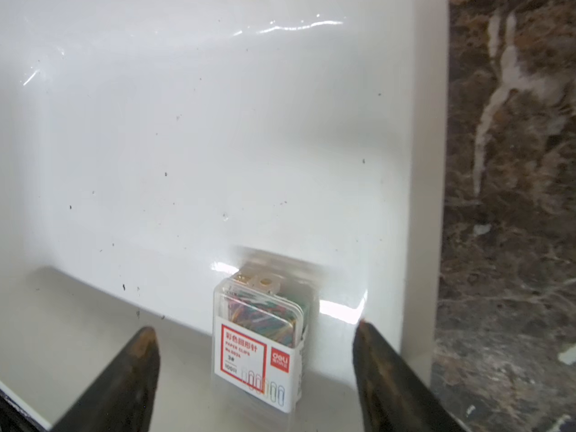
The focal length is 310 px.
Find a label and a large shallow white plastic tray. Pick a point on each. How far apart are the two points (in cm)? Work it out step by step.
Label: pixel (257, 364), depth ≈ 16.1 cm
Large shallow white plastic tray: pixel (188, 91), depth ≈ 19.5 cm
Difference across the image ≈ 14.9 cm
Depth difference = 19.5 - 16.1 = 3.4 cm
Distance = √(difference across the image² + depth difference²) = √(14.9² + 3.4²) = 15.3 cm
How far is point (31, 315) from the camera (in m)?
0.270
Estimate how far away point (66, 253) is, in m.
0.281
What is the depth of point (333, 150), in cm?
15.7
